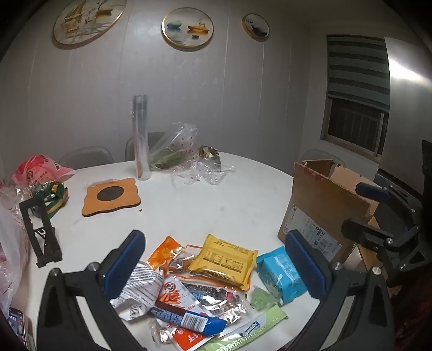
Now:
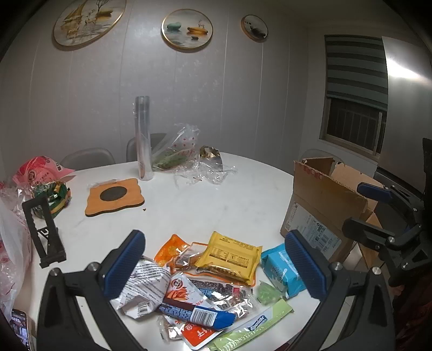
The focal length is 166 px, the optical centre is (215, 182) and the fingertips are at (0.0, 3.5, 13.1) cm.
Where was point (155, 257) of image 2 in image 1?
[148, 259]
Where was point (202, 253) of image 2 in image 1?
[195, 257]
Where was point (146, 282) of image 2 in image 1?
[138, 286]
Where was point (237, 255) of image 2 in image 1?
[231, 259]
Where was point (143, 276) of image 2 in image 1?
[135, 279]
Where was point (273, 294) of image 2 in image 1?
[267, 300]
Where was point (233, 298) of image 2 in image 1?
[226, 303]
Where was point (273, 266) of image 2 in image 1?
[268, 271]
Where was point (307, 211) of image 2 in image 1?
[306, 214]
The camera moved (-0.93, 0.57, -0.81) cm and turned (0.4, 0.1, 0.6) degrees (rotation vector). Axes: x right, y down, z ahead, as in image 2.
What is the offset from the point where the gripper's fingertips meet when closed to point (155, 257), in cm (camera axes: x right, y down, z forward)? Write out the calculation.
Same point in image 1: (148, 259)
Lens distortion: too large to triangulate
Estimated depth ≈ 25.4 cm
Right of the camera ≈ -10.4 cm
Down from the camera ≈ 13.0 cm
From the fingertips = (right, down, depth) - fingertips = (-10.4, 13.0, 25.4) - (0.0, 3.5, 13.1) = (-10.4, 9.5, 12.3) cm
Between the fingers? no
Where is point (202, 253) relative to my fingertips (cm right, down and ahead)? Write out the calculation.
Same point in image 1: (195, 257)
Lens distortion: small
Corrected for the turn = (195, 257) rotated by (-0.4, -0.1, -0.6) degrees = (195, 259)
Disparity in x = 195 - 202 = -7 px, too small to triangulate
Estimated depth ≈ 26.7 cm
Right of the camera ≈ -2.3 cm
Down from the camera ≈ 12.3 cm
From the fingertips = (right, down, depth) - fingertips = (-2.3, 12.3, 26.7) - (0.0, 3.5, 13.1) = (-2.3, 8.8, 13.6) cm
Between the fingers? no
